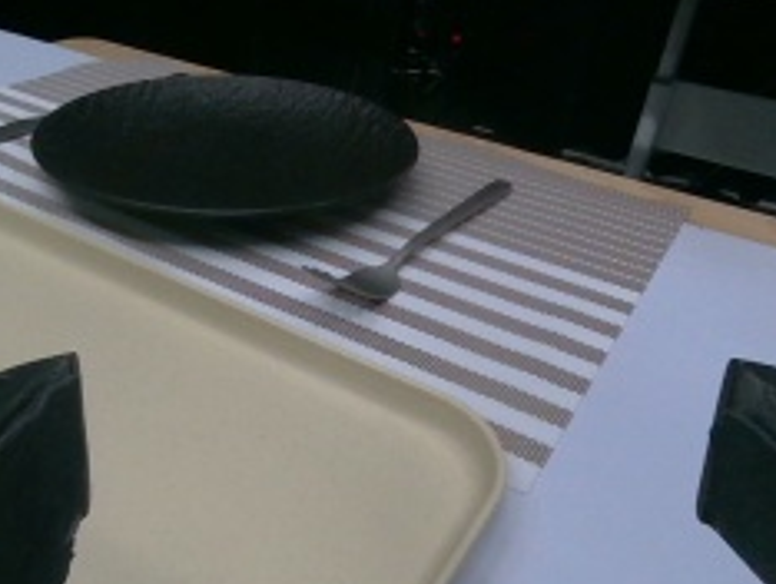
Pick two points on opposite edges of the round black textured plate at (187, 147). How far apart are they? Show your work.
Physical size ≈ 20.2 cm
Opposite edges: (34, 147), (416, 147)
Apparent size = 416 − 34 = 382 px
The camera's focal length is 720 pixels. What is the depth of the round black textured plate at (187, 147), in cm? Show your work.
Distance from the camera = focal length × physical size / apparent size = 720 × 20.2 / 382 = 38.1 cm
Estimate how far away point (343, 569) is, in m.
0.196
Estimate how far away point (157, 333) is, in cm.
27.7
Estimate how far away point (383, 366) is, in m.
0.248
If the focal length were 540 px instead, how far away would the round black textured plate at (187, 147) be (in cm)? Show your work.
Distance from the camera = focal length × physical size / apparent size = 540 × 20.2 / 382 = 28.6 cm
